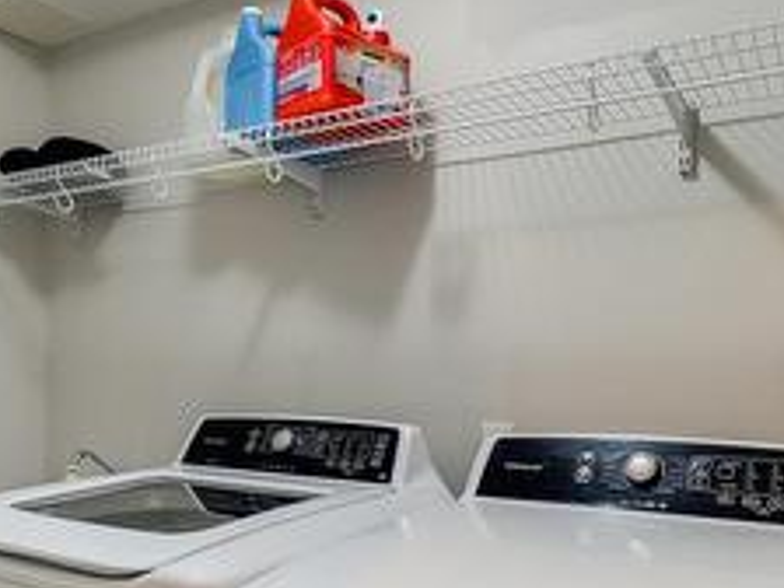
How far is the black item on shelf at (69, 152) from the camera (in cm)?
221.3
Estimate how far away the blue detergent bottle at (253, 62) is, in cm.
171.3
